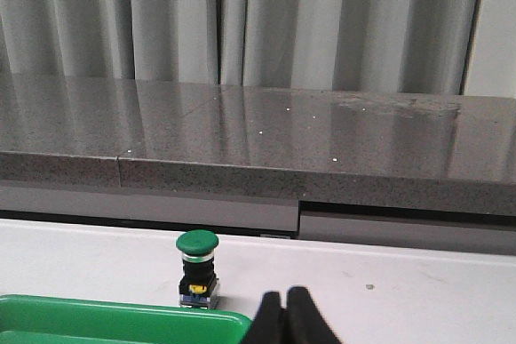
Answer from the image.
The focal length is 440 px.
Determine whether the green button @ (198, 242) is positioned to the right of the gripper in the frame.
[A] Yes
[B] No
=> [B]
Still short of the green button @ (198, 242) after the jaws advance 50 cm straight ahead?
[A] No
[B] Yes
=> [A]
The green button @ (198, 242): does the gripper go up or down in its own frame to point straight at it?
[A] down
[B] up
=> [A]
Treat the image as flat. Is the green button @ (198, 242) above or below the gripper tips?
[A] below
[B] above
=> [B]
